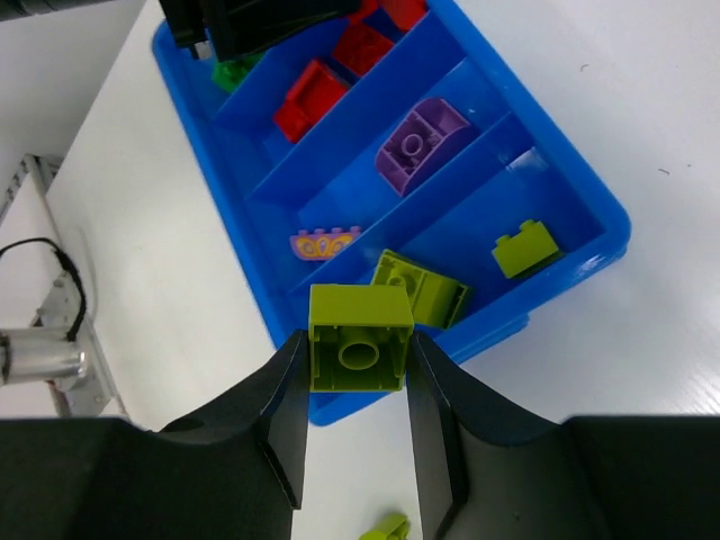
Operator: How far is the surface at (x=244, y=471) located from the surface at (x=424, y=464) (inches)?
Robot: Around 2.3 inches, point to point.
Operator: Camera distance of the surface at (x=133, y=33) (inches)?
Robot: I'd estimate 21.4 inches.
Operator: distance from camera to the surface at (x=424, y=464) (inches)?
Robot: Maybe 4.2 inches.
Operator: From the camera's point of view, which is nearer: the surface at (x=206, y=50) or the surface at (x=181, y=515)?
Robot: The surface at (x=181, y=515) is nearer.
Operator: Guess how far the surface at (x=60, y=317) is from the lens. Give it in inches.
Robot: About 22.5 inches.
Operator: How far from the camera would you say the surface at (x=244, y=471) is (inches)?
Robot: The depth is 2.4 inches.
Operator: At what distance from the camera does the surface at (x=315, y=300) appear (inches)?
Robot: The surface at (x=315, y=300) sits about 5.6 inches away.
